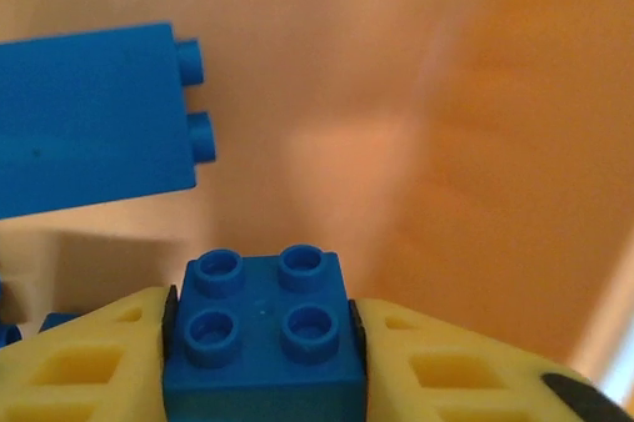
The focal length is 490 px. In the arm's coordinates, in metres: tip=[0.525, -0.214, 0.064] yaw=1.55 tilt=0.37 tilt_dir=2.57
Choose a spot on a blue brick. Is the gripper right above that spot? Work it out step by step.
Blue brick: at (261, 331)
Where the gripper would land: (267, 320)
Gap right in the picture ≈ -0.003 m
Gap up in the picture ≈ 0.004 m
Picture right, in the arm's axes = (cos(yaw), sin(yaw)) = (cos(1.55), sin(1.55)) = (0.021, 1.000)
Picture up, in the arm's axes = (-sin(yaw), cos(yaw)) = (-1.000, 0.021)
Move = gap right * picture right + gap up * picture up = -0.003 * (0.021, 1.000) + 0.004 * (-1.000, 0.021) = (-0.004, -0.003) m
New position = tip + move = (0.525, -0.214) + (-0.004, -0.003) = (0.521, -0.217) m
Distance to move = sqrt((-0.004)^2 + (-0.003)^2) = 0.005 m
Lined up (within 0.02 m)? 0.005 < 0.02, so yes
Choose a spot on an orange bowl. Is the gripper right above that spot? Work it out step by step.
Orange bowl: at (434, 25)
Where the gripper would land: (267, 320)
Gap right in the picture ≈ 0.052 m
Gap up in the picture ≈ 0.060 m
Picture right, in the arm's axes = (cos(yaw), sin(yaw)) = (cos(1.55), sin(1.55)) = (0.021, 1.000)
Picture up, in the arm's axes = (-sin(yaw), cos(yaw)) = (-1.000, 0.021)
Move = gap right * picture right + gap up * picture up = 0.052 * (0.021, 1.000) + 0.060 * (-1.000, 0.021) = (-0.059, 0.053) m
New position = tip + move = (0.525, -0.214) + (-0.059, 0.053) = (0.466, -0.161) m
Distance to move = sqrt((-0.059)^2 + 0.053^2) = 0.079 m
Lined up (within 0.02 m)? 0.079 >= 0.02, so no
